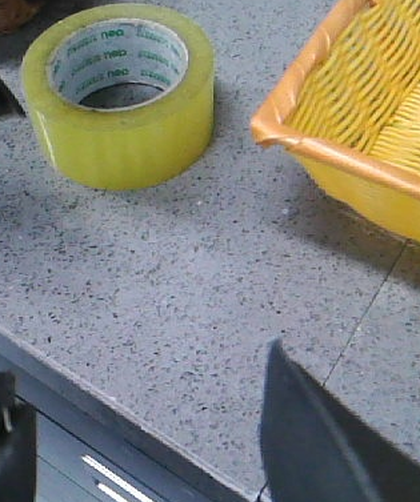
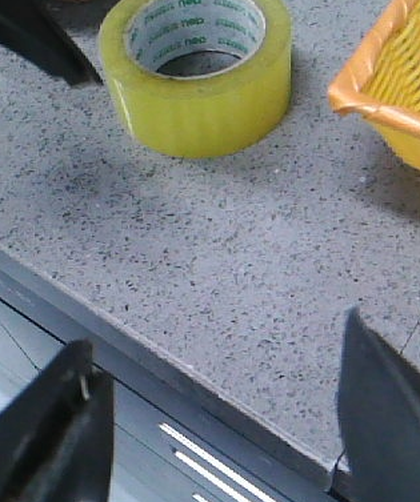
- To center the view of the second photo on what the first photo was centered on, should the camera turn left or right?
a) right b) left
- a
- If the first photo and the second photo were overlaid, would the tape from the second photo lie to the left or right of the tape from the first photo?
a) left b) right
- b
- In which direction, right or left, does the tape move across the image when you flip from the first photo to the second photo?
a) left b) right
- b
